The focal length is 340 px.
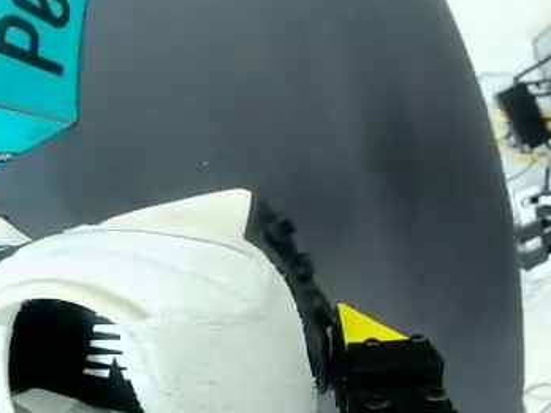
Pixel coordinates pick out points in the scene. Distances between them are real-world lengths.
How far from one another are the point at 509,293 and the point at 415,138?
16.2 cm

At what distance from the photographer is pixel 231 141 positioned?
28.1 centimetres

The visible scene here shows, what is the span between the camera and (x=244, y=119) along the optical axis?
0.278 metres

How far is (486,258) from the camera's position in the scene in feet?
0.777

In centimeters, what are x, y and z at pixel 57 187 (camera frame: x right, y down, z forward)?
(-25.9, -1.7, 33.5)

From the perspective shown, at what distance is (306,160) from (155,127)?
14.8cm

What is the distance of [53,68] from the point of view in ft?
0.928

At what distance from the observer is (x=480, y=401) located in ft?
0.786

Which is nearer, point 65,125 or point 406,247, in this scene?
point 406,247

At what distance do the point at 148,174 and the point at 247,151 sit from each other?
0.103 metres

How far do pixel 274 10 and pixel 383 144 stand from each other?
159mm

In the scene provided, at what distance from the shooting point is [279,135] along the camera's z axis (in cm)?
27.2

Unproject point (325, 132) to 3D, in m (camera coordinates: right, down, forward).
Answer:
(0.040, -0.060, 0.263)

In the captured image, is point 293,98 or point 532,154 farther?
point 532,154

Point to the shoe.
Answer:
(198,315)

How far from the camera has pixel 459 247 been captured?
242mm

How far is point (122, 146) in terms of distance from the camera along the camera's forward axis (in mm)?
309

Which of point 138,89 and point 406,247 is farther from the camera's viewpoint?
point 138,89
